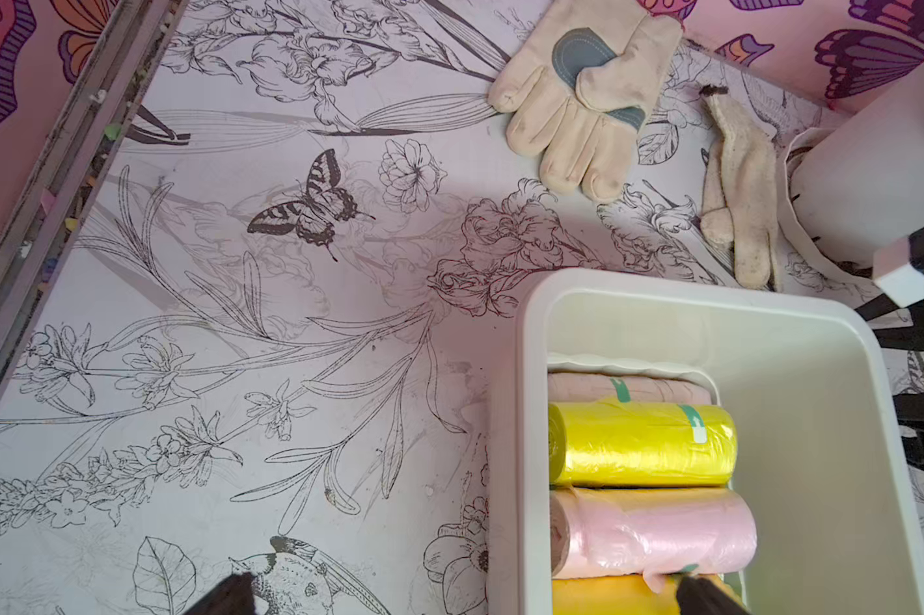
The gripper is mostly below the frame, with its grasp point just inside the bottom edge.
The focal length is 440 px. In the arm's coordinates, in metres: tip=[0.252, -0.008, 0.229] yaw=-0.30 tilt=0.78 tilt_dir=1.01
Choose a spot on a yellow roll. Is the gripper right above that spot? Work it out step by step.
Yellow roll: at (614, 445)
Spot straight below the gripper: (392, 524)
Error right in the image: about 0.121 m
Error up in the image: about 0.045 m
Image right, in the arm's axes = (cos(yaw), sin(yaw)) = (cos(-0.30), sin(-0.30)) = (0.955, -0.296)
Image up, in the arm's axes = (-sin(yaw), cos(yaw)) = (0.296, 0.955)
Move = error right * image right + error up * image up = 0.121 * (0.955, -0.296) + 0.045 * (0.296, 0.955) = (0.129, 0.007) m
Goal = tip + move = (0.252, -0.008) + (0.129, 0.007) = (0.381, -0.001) m
Distance to move = sqrt(0.129^2 + 0.007^2) = 0.129 m
Lined up (within 0.02 m)? 0.129 >= 0.02, so no
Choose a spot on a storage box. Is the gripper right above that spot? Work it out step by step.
Storage box: at (783, 355)
Spot straight below the gripper: (392, 524)
Error right in the image: about 0.233 m
Error up in the image: about 0.097 m
Image right, in the arm's axes = (cos(yaw), sin(yaw)) = (cos(-0.30), sin(-0.30)) = (0.955, -0.296)
Image up, in the arm's axes = (-sin(yaw), cos(yaw)) = (0.296, 0.955)
Move = error right * image right + error up * image up = 0.233 * (0.955, -0.296) + 0.097 * (0.296, 0.955) = (0.251, 0.024) m
Goal = tip + move = (0.252, -0.008) + (0.251, 0.024) = (0.503, 0.016) m
Distance to move = sqrt(0.251^2 + 0.024^2) = 0.252 m
Lined up (within 0.02 m)? 0.252 >= 0.02, so no
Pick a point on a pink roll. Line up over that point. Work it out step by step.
Pink roll: at (653, 534)
Spot straight below the gripper: (392, 524)
Error right in the image: about 0.138 m
Error up in the image: about -0.001 m
Image right, in the arm's axes = (cos(yaw), sin(yaw)) = (cos(-0.30), sin(-0.30)) = (0.955, -0.296)
Image up, in the arm's axes = (-sin(yaw), cos(yaw)) = (0.296, 0.955)
Move = error right * image right + error up * image up = 0.138 * (0.955, -0.296) + (-0.001) * (0.296, 0.955) = (0.131, -0.042) m
Goal = tip + move = (0.252, -0.008) + (0.131, -0.042) = (0.383, -0.050) m
Distance to move = sqrt(0.131^2 + (-0.042)^2) = 0.138 m
Lined up to begin with (within 0.02 m)? 0.138 >= 0.02, so no
